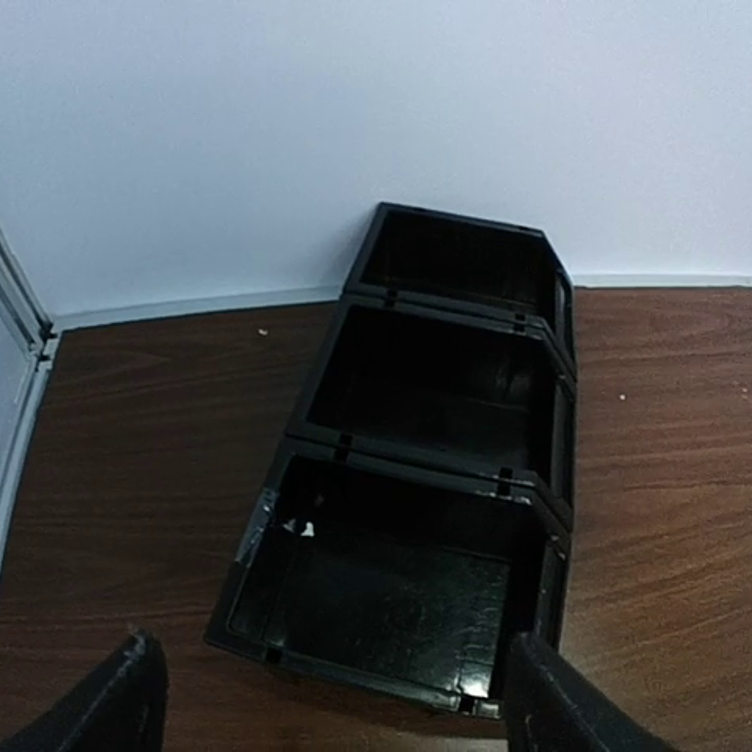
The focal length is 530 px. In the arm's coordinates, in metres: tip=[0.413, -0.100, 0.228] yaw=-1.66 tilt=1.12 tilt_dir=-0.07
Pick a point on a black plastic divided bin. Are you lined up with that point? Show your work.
Black plastic divided bin: pixel (384, 575)
Spot straight below the gripper: (350, 728)
Error right in the image ≈ 0.023 m
Error up in the image ≈ 0.095 m
Image right, in the arm's axes = (cos(yaw), sin(yaw)) = (cos(-1.66), sin(-1.66)) = (-0.089, -0.996)
Image up, in the arm's axes = (-sin(yaw), cos(yaw)) = (0.996, -0.089)
Move = error right * image right + error up * image up = 0.023 * (-0.089, -0.996) + 0.095 * (0.996, -0.089) = (0.093, -0.031) m
Goal = tip + move = (0.413, -0.100) + (0.093, -0.031) = (0.506, -0.131) m
Length of the move = sqrt(0.093^2 + (-0.031)^2) = 0.098 m
Lined up (within 0.02 m)? 0.098 >= 0.02, so no
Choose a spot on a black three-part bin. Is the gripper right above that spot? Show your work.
Black three-part bin: pixel (404, 544)
Spot straight below the gripper: (350, 728)
Error right in the image ≈ 0.036 m
Error up in the image ≈ 0.117 m
Image right, in the arm's axes = (cos(yaw), sin(yaw)) = (cos(-1.66), sin(-1.66)) = (-0.089, -0.996)
Image up, in the arm's axes = (-sin(yaw), cos(yaw)) = (0.996, -0.089)
Move = error right * image right + error up * image up = 0.036 * (-0.089, -0.996) + 0.117 * (0.996, -0.089) = (0.113, -0.046) m
Goal = tip + move = (0.413, -0.100) + (0.113, -0.046) = (0.526, -0.146) m
Length of the move = sqrt(0.113^2 + (-0.046)^2) = 0.122 m
Lined up (within 0.02 m)? 0.122 >= 0.02, so no
